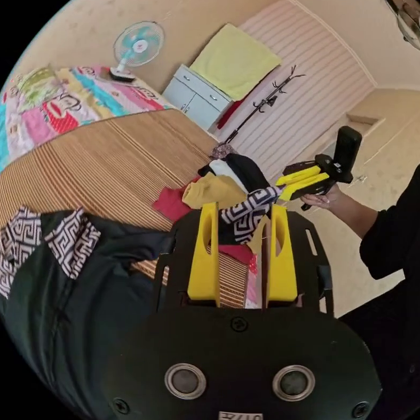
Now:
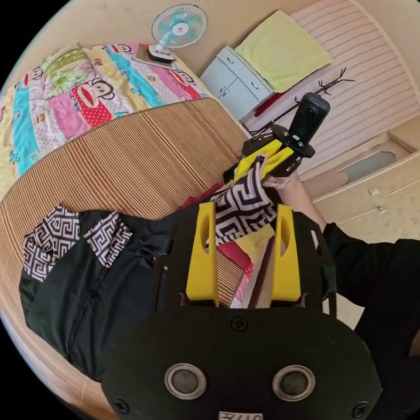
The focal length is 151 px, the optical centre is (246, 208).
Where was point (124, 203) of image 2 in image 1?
[92, 203]
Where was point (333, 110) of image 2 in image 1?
[291, 107]
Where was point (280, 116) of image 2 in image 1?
[243, 123]
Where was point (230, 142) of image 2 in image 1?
[199, 144]
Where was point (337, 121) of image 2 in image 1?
[296, 118]
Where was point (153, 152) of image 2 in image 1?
[122, 153]
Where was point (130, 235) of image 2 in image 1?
[98, 234]
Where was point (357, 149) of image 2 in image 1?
[322, 138]
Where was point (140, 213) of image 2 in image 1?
[110, 213]
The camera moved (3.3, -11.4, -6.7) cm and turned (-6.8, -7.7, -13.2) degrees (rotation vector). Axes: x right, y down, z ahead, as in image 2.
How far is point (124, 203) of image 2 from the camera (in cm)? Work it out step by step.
In image 1: (92, 203)
Lens distortion: too large to triangulate
Depth by eye ≈ 35.8 cm
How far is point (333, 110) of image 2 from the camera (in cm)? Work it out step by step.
In image 1: (291, 107)
Lens distortion: too large to triangulate
Depth by eye ≈ 175.5 cm
